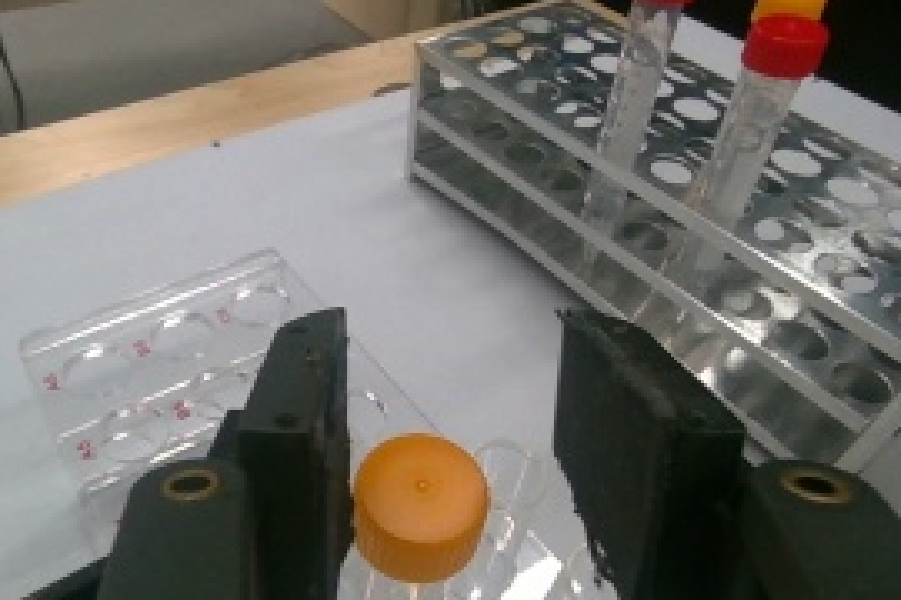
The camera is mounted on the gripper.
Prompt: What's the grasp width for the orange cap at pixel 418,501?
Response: About 20 mm.

